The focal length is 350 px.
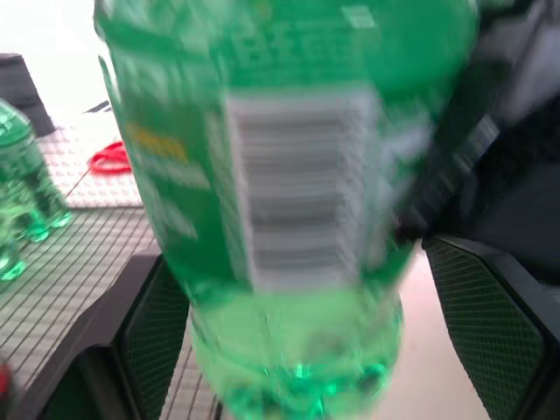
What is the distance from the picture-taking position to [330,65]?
59 mm

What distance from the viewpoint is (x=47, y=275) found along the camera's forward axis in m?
0.308

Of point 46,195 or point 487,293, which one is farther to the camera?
point 46,195

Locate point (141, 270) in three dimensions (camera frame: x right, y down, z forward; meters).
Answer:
(-0.028, 0.012, 0.070)

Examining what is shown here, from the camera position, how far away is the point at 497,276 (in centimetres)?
6.8

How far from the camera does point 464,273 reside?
0.254 ft

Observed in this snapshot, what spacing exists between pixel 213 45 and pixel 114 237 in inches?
12.98

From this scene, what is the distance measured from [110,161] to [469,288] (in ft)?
1.610

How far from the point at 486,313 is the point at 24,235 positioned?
1.279ft

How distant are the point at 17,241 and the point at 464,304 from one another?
1.279 feet

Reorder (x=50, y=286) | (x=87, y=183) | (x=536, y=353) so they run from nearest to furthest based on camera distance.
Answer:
(x=536, y=353), (x=50, y=286), (x=87, y=183)

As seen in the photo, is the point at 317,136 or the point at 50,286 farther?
the point at 50,286

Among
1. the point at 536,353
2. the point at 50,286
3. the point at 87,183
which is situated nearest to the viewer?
the point at 536,353

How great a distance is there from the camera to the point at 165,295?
73mm

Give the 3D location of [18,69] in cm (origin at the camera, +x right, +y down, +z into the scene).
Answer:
(-40.4, -22.2, 53.2)

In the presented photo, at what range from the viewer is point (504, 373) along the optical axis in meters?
0.066

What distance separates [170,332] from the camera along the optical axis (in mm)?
76

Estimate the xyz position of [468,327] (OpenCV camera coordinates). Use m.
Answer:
(0.042, 0.026, 0.076)

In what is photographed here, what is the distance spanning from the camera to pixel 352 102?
0.058 meters

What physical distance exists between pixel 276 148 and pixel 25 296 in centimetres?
32.3

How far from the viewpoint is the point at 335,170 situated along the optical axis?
0.218ft

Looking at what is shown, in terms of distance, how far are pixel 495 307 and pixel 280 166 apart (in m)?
0.051
